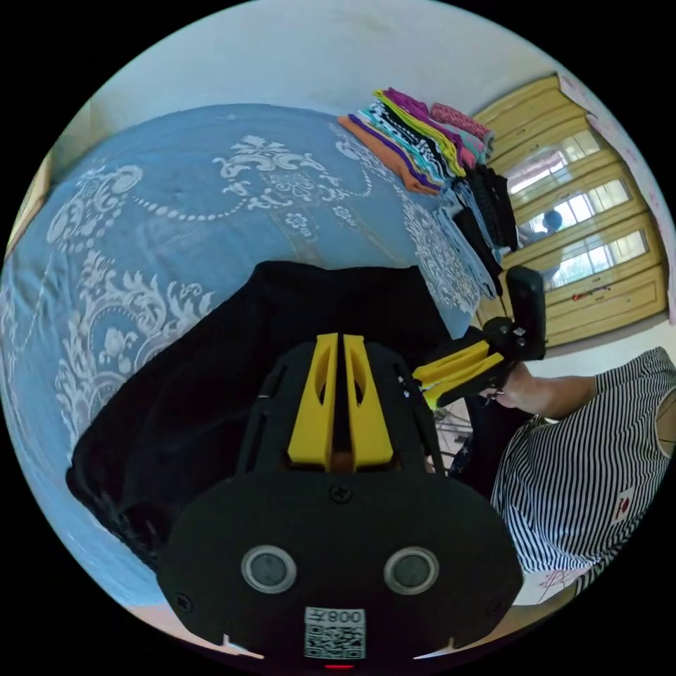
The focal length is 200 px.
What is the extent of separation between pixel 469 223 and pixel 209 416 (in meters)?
1.547

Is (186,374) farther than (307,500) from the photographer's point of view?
Yes

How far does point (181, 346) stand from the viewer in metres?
0.273

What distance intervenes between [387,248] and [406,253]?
10.1cm

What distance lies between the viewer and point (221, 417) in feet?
0.910

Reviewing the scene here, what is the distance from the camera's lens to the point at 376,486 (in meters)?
0.049

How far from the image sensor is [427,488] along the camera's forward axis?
47 millimetres

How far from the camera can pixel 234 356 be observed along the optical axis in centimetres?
31.1

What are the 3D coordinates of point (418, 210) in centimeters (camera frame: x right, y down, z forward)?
(41.6, -71.2, 86.4)

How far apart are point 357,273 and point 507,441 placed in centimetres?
85.2

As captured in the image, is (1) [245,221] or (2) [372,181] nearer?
(1) [245,221]

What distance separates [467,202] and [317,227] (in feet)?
4.984

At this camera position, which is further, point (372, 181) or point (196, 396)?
point (372, 181)

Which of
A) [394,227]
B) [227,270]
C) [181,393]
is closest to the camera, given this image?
[181,393]

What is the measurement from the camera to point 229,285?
1.193 feet

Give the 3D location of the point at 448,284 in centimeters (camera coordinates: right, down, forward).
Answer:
(49.2, -27.4, 80.3)

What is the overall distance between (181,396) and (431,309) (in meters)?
0.700

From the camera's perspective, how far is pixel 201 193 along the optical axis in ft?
1.144

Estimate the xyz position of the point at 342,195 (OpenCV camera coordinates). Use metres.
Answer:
(0.008, -0.541, 0.598)

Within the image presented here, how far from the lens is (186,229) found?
325 millimetres

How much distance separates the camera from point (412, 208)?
2.745 feet

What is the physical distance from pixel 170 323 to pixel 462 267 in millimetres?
1302

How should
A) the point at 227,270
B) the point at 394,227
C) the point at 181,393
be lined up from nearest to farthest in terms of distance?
the point at 181,393
the point at 227,270
the point at 394,227
